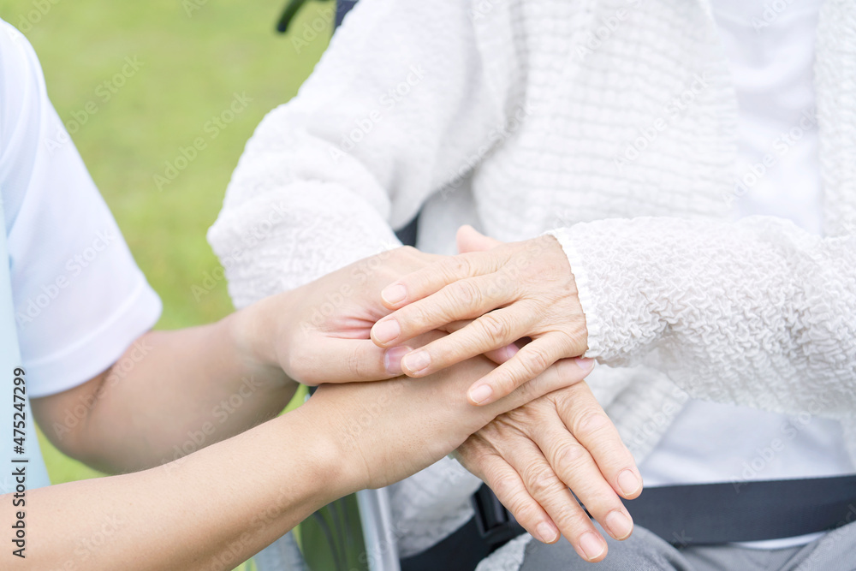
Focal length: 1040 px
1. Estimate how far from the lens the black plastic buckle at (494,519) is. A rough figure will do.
~73 cm.
